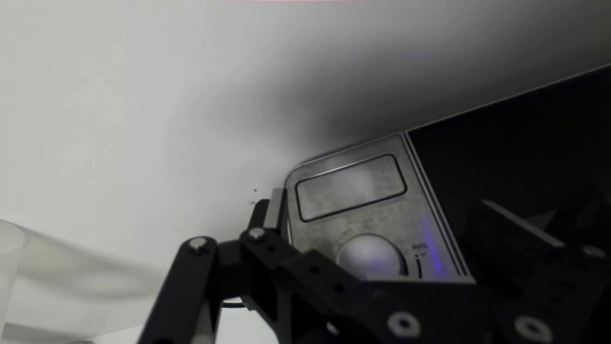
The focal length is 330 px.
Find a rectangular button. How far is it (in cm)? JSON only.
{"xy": [351, 187], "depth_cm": 18.3}
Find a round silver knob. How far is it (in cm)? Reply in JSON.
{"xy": [370, 255], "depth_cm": 14.9}
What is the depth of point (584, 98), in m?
0.17
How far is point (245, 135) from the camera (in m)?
0.19
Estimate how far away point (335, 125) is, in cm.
19.9
